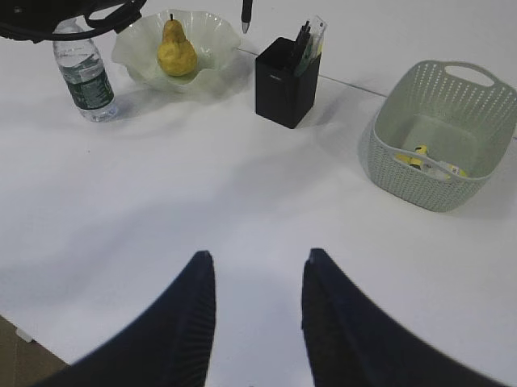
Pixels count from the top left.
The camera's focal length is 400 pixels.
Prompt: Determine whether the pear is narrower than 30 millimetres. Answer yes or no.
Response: no

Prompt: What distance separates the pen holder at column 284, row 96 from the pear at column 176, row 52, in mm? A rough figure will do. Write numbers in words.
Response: two hundred sixteen millimetres

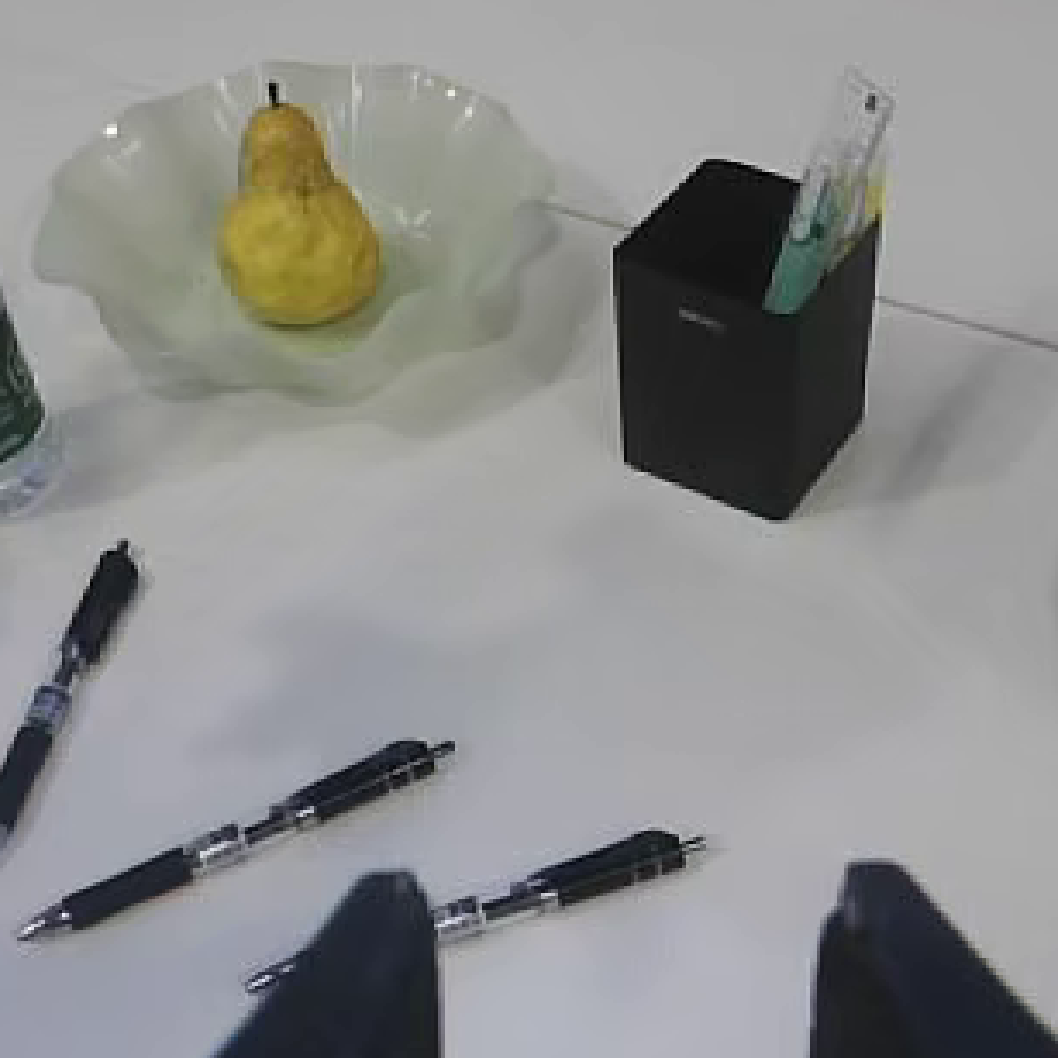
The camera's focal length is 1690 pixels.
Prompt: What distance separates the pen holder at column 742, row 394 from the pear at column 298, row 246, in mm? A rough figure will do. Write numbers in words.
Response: two hundred fourteen millimetres

